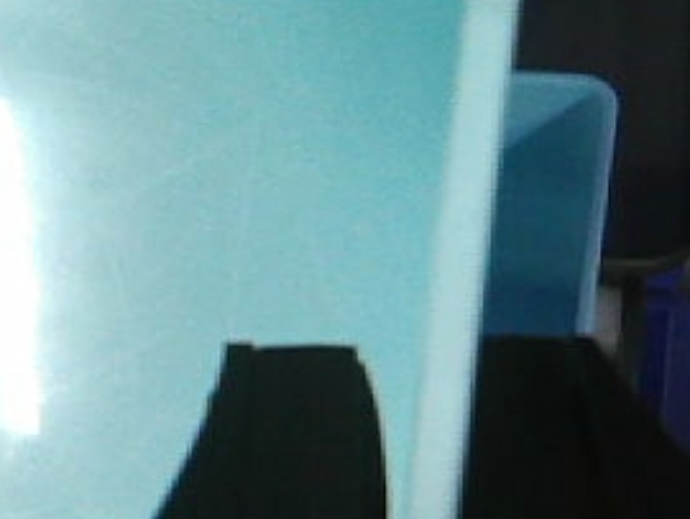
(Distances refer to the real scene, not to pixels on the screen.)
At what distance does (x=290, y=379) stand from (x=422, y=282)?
9.7cm

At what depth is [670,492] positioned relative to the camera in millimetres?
89

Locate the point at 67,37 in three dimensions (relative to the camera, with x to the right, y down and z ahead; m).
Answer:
(-0.047, -0.037, 0.212)

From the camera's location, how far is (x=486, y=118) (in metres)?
0.113

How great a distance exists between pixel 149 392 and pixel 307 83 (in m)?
0.056

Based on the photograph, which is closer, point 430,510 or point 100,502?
point 430,510

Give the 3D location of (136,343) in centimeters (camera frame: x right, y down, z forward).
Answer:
(-3.2, 1.3, 20.1)

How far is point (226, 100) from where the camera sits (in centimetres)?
21.1

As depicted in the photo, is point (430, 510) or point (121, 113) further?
point (121, 113)

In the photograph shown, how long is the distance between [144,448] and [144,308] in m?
0.022

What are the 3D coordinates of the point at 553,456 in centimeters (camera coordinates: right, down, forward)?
(1.5, 1.4, 9.6)

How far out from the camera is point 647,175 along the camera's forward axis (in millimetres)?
520

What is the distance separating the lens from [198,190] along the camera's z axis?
207mm

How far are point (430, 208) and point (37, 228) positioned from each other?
63 mm

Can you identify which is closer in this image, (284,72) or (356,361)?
(356,361)

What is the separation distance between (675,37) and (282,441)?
1.683 feet

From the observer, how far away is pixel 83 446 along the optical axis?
0.649 ft

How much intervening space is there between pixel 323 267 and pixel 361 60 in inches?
1.44

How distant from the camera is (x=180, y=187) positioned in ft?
0.680

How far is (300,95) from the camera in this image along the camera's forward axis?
212mm

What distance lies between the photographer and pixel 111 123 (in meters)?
0.210
